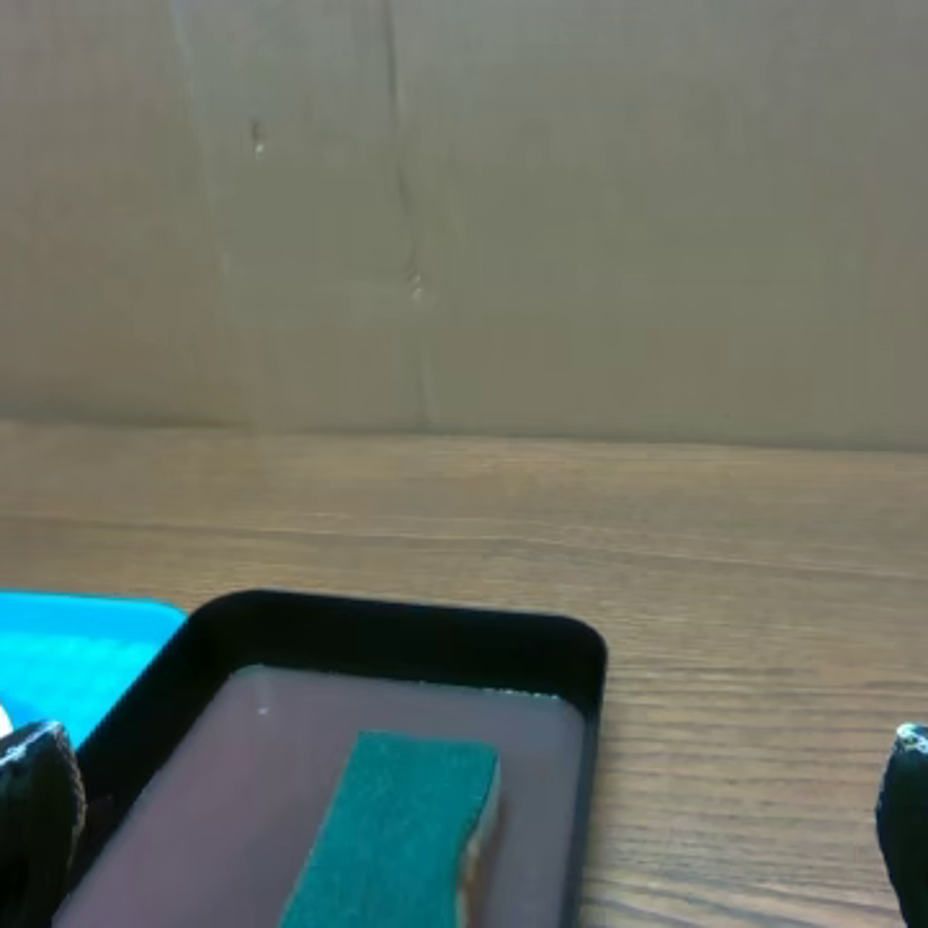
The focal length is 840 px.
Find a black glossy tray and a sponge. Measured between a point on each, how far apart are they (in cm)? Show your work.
Black glossy tray: at (284, 671), depth ~ 39.2 cm
Sponge: at (387, 875), depth ~ 25.7 cm
Gap in the image plane ~ 6.9 cm
Depth gap = 39.2 - 25.7 = 13.5 cm
Straight-line distance = sqrt(gap in the image plane**2 + depth gap**2) = sqrt(6.9**2 + 13.5**2) = 15.2 cm
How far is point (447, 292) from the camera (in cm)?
60.3
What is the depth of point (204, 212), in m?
0.611
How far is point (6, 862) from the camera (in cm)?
8.2
